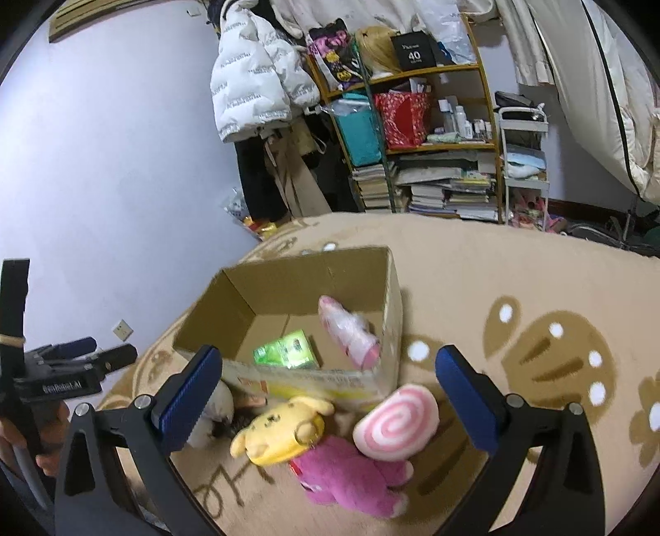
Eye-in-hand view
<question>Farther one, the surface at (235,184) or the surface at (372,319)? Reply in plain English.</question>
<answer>The surface at (235,184), I'd say.</answer>
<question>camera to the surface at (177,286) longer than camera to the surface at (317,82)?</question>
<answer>yes</answer>
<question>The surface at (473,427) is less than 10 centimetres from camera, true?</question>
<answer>yes</answer>
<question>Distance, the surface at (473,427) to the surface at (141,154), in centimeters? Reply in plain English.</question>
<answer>Roughly 139.7 centimetres.</answer>
